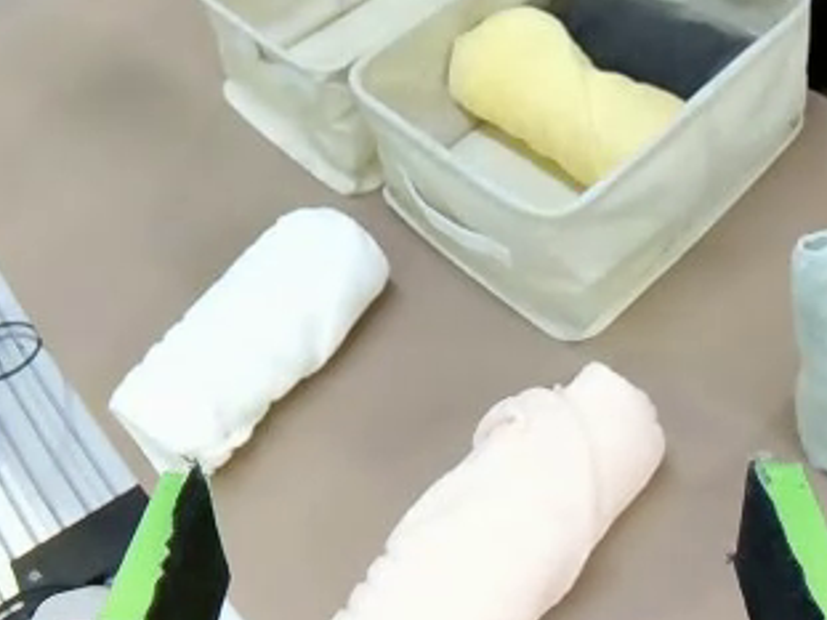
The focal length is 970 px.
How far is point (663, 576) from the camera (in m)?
0.547
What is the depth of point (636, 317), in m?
0.666
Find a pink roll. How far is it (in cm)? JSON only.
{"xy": [495, 554], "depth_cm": 49.7}
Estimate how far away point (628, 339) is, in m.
0.657
